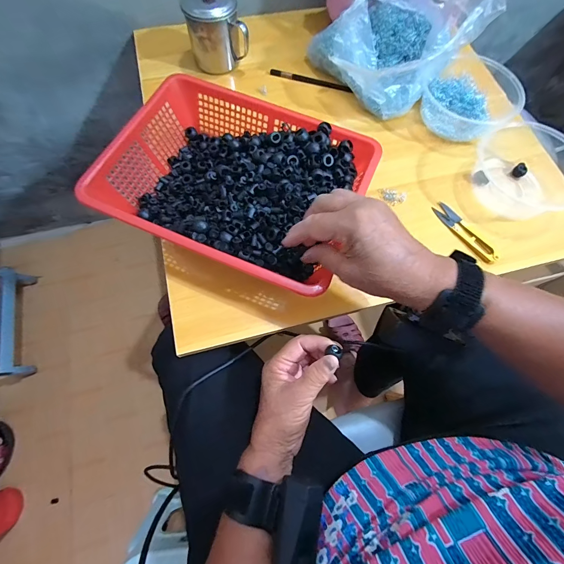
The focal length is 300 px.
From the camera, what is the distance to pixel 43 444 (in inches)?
27.60

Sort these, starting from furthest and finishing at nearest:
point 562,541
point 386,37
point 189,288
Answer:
1. point 386,37
2. point 189,288
3. point 562,541

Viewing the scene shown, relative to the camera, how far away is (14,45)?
1.732 feet

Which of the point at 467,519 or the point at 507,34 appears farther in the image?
the point at 507,34

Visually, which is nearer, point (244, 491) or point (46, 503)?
point (244, 491)

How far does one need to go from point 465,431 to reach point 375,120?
461mm

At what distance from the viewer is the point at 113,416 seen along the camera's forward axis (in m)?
0.783

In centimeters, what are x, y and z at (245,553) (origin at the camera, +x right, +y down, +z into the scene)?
(-2.9, 21.9, 24.6)

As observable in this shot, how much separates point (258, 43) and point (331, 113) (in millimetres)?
201

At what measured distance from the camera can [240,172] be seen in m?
0.360

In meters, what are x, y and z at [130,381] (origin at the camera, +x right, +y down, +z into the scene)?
(-0.419, 0.275, 0.843)

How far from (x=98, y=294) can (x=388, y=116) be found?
0.901 m

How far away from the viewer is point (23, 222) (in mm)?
932

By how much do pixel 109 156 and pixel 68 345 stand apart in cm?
66.3

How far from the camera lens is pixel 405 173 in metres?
0.452

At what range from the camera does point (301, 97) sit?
1.638 feet

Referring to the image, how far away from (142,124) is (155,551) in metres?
0.616

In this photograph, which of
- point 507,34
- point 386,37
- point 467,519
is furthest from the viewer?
point 507,34

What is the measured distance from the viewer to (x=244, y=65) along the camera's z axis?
1.735 ft

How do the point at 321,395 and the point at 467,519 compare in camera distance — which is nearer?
the point at 467,519

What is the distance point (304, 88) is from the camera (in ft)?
1.648

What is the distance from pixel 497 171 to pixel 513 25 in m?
0.563

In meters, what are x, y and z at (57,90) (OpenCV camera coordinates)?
(-0.456, -0.389, 0.619)
